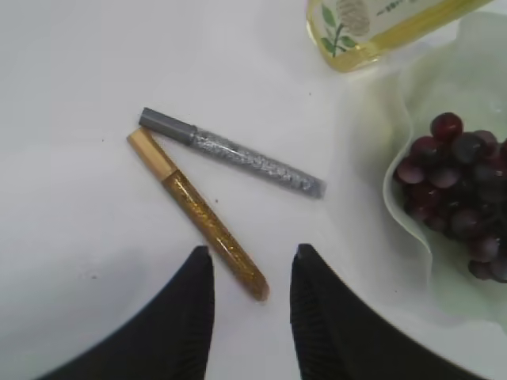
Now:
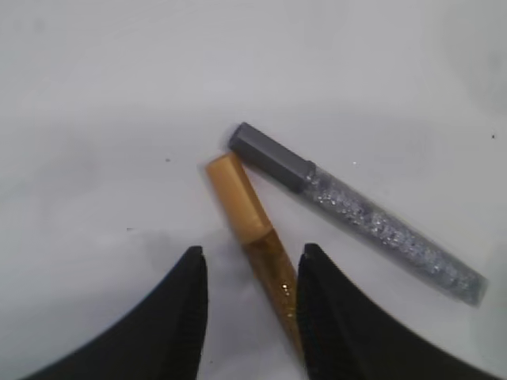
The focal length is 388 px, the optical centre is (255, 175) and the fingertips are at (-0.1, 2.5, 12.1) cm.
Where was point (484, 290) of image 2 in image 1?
[324, 188]
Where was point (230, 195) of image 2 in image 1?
[146, 151]
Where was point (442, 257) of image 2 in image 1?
[289, 170]
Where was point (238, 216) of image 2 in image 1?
[153, 164]
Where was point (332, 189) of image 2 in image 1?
[209, 139]
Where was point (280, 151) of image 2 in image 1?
[172, 121]
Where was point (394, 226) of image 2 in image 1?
[254, 155]
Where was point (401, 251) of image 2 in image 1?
[262, 170]
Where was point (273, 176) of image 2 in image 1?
[170, 137]
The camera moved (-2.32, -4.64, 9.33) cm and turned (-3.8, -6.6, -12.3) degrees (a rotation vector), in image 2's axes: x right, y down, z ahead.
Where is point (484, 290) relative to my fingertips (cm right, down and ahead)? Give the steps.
Same point in image 1: (324, 188)
Lens distortion: small
Without the rotation = (324, 188) rotated by (3.8, 6.6, 12.3) degrees = (369, 182)
Disparity in x = 369 − 484 = -115 px
Pixels from centre = 369 − 255 = 114 px
Depth = (focal length × move right − pixels from centre × move ahead) ÷ disparity = (388 × (-2.32) − 114 × 9.33) ÷ (-115) = (-900.16 − 1063.62) ÷ (-115) = -1963.78 ÷ (-115) = 17.1 cm
Right of the camera = (x − centre x) × depth ÷ focal length = (484 − 255) × 17.1 ÷ 388 = 10.1 cm
Down from the camera = (y − centre y) × depth ÷ focal length = (290 − 175) × 17.1 ÷ 388 = 5.1 cm
Offset = (right, down, depth) − fingertips = (10.1, 5.1, 17.1) − (-0.1, 2.5, 12.1) = (10.2, 2.6, 5.0) cm
Is that point where the fingertips would close? no
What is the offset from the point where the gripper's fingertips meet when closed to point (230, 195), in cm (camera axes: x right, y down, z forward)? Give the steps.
Same point in image 1: (146, 151)
Lens distortion: small
Without the rotation = (146, 151) rotated by (3.8, 6.6, 12.3) degrees = (202, 108)
Disparity in y = 108 − 195 = -87 px
Pixels from centre = 108 − 175 = -67 px
Depth = (focal length × move down − pixels from centre × move ahead) ÷ disparity = (388 × (-4.64) − (-67) × 9.33) ÷ (-87) = (-1800.32 − (-625.11)) ÷ (-87) = -1175.21 ÷ (-87) = 13.5 cm
Right of the camera = (x − centre x) × depth ÷ focal length = (230 − 255) × 13.5 ÷ 388 = -0.9 cm
Down from the camera = (y − centre y) × depth ÷ focal length = (195 − 175) × 13.5 ÷ 388 = 0.7 cm
Offset = (right, down, depth) − fingertips = (-0.9, 0.7, 13.5) − (-0.1, 2.5, 12.1) = (-0.8, -1.8, 1.4) cm
Is that point where the fingertips would close? no
